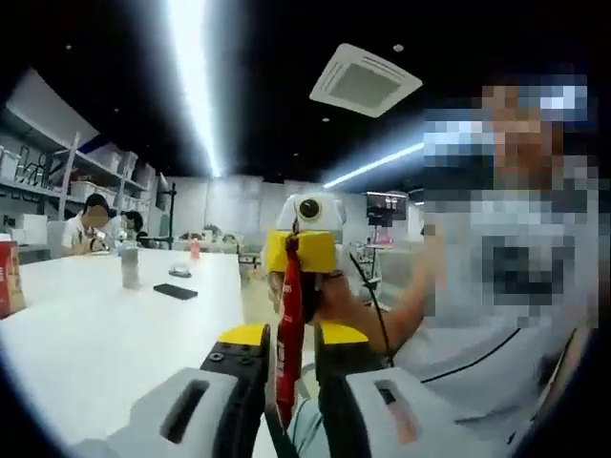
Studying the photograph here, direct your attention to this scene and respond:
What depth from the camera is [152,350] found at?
244 mm

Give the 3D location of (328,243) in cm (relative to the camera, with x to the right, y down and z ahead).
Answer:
(1.8, 0.8, 12.5)

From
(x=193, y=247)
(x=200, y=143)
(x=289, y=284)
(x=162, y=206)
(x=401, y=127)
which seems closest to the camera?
(x=289, y=284)

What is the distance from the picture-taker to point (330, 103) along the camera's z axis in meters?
2.04

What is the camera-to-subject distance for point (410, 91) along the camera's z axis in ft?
4.94

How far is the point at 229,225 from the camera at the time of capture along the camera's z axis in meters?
4.75

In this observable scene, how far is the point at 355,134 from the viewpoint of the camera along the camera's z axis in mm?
2873

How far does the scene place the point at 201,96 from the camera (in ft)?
6.19

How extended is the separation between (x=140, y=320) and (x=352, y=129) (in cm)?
324.1

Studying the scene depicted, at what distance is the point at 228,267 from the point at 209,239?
8.117 ft

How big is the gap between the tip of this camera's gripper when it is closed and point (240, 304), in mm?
517

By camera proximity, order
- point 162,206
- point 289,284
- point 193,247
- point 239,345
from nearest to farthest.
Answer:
point 239,345
point 289,284
point 193,247
point 162,206

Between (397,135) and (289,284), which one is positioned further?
(397,135)

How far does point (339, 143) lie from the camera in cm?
327.0

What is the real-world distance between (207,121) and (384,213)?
9.681ft

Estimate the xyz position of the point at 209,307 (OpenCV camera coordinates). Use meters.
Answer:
(-0.262, 0.222, 0.515)

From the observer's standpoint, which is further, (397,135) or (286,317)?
(397,135)

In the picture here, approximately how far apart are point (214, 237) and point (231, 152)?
182.9cm

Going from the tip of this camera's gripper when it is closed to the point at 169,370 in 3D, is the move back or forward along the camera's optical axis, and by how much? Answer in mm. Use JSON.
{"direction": "forward", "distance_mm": 85}

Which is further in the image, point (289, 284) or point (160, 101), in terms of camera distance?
point (160, 101)

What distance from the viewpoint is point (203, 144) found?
3354mm

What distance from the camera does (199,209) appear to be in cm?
468.4

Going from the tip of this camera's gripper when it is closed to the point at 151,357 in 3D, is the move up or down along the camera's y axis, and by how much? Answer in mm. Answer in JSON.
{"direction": "down", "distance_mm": 168}

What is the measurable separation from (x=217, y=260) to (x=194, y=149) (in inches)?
126.65

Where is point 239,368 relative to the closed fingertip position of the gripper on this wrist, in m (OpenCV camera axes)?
(-0.021, 0.002, -0.063)

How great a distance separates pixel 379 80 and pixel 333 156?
237.5 centimetres

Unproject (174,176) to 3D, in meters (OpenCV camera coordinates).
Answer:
(-3.576, -1.551, 4.794)
